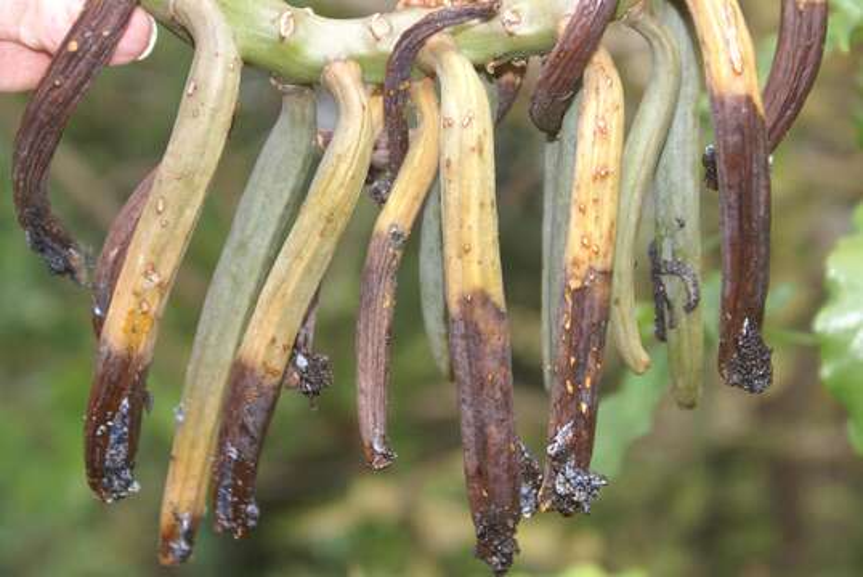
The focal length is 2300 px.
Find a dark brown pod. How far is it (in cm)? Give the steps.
Position in the image: (117, 250)
Edges: (93, 330), (153, 170)
Span in pixels = √((153 - 93)² + (330 - 170)²) = 171 px
Actual span ≈ 5.5 cm
Depth = focal length · actual span / span in pixels = 2300 · 5.5 / 171 = 74.0 cm
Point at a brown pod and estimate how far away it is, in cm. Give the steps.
Position in the image: (584, 292)
Edges: (565, 513), (607, 52)
Span in pixels = √((607 - 565)² + (513 - 52)²) = 463 px
Actual span ≈ 14.2 cm
Depth = focal length · actual span / span in pixels = 2300 · 14.2 / 463 = 70.5 cm
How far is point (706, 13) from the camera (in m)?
0.687
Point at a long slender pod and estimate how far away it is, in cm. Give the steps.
Position in the image: (233, 311)
Edges: (159, 558), (300, 90)
Span in pixels = √((300 - 159)² + (558 - 90)²) = 489 px
Actual span ≈ 15.7 cm
Depth = focal length · actual span / span in pixels = 2300 · 15.7 / 489 = 73.8 cm
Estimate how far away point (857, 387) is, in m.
0.955
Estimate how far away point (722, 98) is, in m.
0.680
